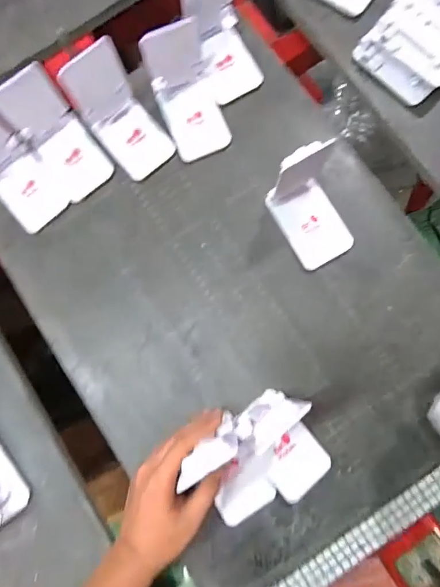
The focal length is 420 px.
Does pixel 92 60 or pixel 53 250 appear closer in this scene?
pixel 92 60

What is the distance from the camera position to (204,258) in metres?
0.524

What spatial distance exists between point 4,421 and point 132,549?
0.733 ft

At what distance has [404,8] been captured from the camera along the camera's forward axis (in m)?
0.512

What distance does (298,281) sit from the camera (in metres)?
0.510

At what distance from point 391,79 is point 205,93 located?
0.234m

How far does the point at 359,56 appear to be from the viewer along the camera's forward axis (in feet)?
1.777

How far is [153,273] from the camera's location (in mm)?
523

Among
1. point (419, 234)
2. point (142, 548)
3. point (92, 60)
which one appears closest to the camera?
point (142, 548)

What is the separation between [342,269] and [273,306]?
3.71 inches

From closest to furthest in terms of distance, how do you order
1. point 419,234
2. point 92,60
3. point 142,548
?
point 142,548 < point 92,60 < point 419,234

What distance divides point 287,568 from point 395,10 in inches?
25.89

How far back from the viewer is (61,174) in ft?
1.791

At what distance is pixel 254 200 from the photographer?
0.529 m

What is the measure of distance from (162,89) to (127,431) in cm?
41.9

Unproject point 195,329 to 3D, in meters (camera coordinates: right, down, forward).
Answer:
(-0.030, 0.043, 0.513)

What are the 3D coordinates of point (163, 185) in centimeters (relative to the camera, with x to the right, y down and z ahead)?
(-7.1, -13.7, 53.7)

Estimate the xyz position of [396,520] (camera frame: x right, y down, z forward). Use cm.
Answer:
(19.4, 24.9, 46.5)

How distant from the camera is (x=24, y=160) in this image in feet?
1.801

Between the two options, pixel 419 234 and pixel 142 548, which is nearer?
pixel 142 548

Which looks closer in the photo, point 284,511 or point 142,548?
point 142,548

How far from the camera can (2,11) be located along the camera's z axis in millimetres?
594

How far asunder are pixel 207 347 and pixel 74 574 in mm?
288
